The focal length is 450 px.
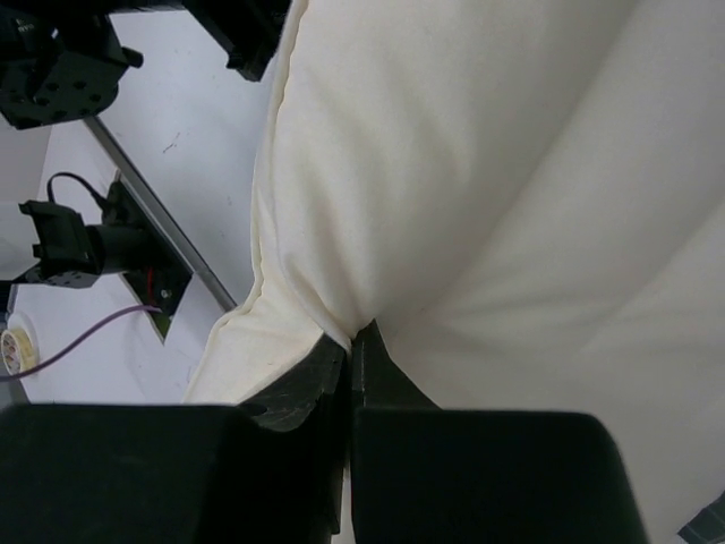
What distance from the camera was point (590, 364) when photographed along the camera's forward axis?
249mm

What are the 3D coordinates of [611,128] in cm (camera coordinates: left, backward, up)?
(-11.7, -21.6, 6.9)

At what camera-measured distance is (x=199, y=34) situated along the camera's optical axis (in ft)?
1.556

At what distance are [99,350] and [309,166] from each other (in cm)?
70.5

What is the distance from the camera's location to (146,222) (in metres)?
0.556

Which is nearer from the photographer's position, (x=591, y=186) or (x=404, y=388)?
(x=404, y=388)

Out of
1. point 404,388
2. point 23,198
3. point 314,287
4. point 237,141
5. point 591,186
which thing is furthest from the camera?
point 23,198

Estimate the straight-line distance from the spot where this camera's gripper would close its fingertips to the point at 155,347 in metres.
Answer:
0.537

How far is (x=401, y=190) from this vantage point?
0.148m

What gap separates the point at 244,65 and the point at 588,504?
9.28 inches

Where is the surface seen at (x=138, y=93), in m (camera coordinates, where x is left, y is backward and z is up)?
(0.294, -0.552, 0.220)

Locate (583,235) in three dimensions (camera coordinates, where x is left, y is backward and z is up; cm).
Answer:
(-10.8, -22.7, 1.7)

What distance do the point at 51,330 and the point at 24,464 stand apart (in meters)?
0.946

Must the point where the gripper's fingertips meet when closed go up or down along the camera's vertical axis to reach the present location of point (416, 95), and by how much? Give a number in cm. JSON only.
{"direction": "up", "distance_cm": 7.7}

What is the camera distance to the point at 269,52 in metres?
0.220

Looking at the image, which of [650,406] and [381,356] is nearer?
[381,356]

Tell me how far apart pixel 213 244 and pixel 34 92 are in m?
0.266

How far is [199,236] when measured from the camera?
20.31 inches

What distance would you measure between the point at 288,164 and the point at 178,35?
0.458 metres

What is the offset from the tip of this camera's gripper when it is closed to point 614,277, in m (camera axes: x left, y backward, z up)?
(-0.135, -0.087, 0.015)

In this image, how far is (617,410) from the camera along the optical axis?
250mm

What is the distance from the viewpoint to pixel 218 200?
1.608ft

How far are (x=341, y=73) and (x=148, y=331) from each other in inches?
22.02

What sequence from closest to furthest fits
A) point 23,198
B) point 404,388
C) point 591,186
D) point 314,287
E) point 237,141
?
point 404,388, point 314,287, point 591,186, point 237,141, point 23,198

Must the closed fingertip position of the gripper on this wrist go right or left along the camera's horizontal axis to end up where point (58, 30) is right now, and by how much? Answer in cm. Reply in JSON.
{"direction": "left", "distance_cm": 16.0}

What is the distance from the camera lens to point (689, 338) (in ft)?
0.788

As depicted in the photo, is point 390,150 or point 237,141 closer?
point 390,150
